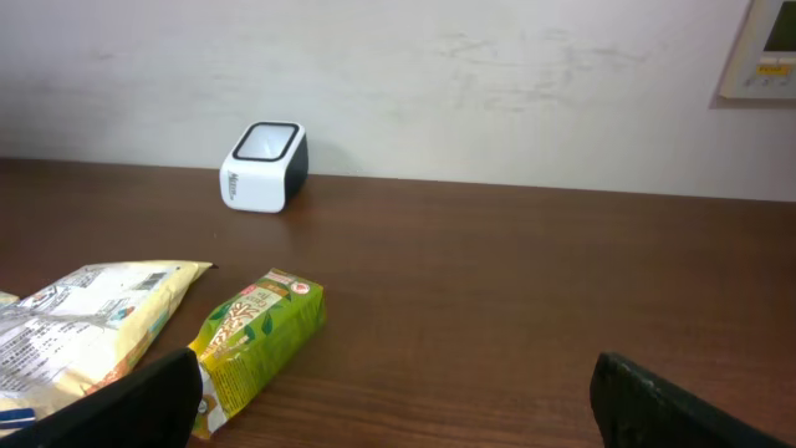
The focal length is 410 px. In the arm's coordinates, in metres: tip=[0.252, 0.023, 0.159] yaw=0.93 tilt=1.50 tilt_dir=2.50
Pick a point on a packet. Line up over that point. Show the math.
Packet: at (261, 325)
Spot straight below the gripper: below the picture
Gap right in the picture ~ -0.095 m
Gap up in the picture ~ 0.146 m
Picture right, in the arm's axes = (cos(yaw), sin(yaw)) = (cos(0.93), sin(0.93)) = (0.598, 0.802)
Picture up, in the arm's axes = (-sin(yaw), cos(yaw)) = (-0.802, 0.598)
Move = gap right * picture right + gap up * picture up = -0.095 * (0.598, 0.802) + 0.146 * (-0.802, 0.598) = (-0.174, 0.011) m
Target = tip + move = (0.252, 0.023) + (-0.174, 0.011) = (0.078, 0.034) m
Distance to move = sqrt((-0.174)**2 + 0.011**2) = 0.174 m
Lined up already (within 0.02 m)? 0.174 >= 0.02, so no
